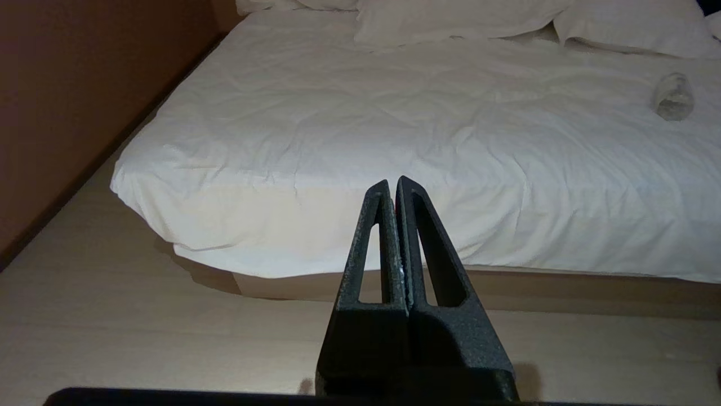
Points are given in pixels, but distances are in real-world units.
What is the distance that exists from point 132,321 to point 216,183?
0.663m

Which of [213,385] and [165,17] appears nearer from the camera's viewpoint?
[213,385]

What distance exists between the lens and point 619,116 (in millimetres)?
802

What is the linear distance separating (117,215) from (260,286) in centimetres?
74.2

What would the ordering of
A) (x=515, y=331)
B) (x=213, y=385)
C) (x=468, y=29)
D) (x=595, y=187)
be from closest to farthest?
(x=595, y=187)
(x=213, y=385)
(x=515, y=331)
(x=468, y=29)

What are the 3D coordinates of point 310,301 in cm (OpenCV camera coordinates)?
(-14.6, 28.4, 114.4)

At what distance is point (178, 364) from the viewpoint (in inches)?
40.10

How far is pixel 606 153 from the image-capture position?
0.713 meters

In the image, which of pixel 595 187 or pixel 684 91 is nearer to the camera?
pixel 595 187

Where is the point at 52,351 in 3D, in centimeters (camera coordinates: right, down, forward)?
(-87.6, 40.5, 106.1)

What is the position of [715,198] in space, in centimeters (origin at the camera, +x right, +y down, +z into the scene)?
(65.8, -2.1, 66.9)

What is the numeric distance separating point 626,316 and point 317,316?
90.7 centimetres

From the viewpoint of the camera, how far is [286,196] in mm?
743

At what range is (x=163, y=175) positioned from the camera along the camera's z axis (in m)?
0.758

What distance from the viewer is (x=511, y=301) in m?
1.077

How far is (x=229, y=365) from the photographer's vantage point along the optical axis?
1.012 metres

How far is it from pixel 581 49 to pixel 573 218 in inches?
25.11

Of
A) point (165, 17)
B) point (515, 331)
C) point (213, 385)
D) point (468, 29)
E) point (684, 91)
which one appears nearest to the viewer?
point (684, 91)

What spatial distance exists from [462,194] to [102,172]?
1587 mm

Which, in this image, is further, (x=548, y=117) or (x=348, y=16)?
(x=348, y=16)

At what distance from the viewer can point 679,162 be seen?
2.252 feet

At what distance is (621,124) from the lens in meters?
0.775

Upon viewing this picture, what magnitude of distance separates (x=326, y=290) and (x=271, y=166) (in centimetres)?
49.2
